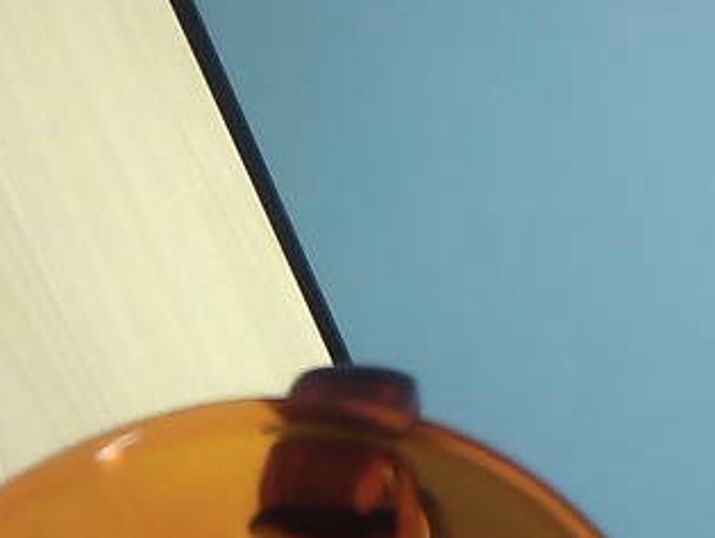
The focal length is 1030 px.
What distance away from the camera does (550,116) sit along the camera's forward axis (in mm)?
1595

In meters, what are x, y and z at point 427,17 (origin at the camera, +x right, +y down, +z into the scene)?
(0.113, -0.403, 1.646)

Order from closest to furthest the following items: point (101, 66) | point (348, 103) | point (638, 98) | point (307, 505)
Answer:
point (307, 505) → point (101, 66) → point (638, 98) → point (348, 103)

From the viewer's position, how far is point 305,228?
1.895 meters

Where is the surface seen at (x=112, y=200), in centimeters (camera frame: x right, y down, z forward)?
(-10.7, -3.0, 45.6)

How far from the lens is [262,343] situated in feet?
1.664

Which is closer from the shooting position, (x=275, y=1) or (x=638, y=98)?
(x=638, y=98)

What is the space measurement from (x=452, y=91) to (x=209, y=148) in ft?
3.876

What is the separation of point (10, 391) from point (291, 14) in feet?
4.853

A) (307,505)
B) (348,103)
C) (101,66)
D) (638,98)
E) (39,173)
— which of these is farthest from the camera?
(348,103)

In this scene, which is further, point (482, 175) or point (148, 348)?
point (482, 175)

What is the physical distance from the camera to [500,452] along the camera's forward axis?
182.1cm

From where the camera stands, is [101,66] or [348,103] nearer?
[101,66]

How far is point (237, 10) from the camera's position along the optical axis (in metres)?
1.829

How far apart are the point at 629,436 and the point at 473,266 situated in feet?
1.261

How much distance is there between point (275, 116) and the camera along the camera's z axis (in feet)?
6.082

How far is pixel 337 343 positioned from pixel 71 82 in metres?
1.490

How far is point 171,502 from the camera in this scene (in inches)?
3.45

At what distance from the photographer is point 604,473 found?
5.727ft

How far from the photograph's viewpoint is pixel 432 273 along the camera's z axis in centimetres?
179.1

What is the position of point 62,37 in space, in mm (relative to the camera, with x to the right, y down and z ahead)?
(-131, -103, 468)

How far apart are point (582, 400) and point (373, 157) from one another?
1.790 feet

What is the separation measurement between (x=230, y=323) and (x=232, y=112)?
57.08 inches
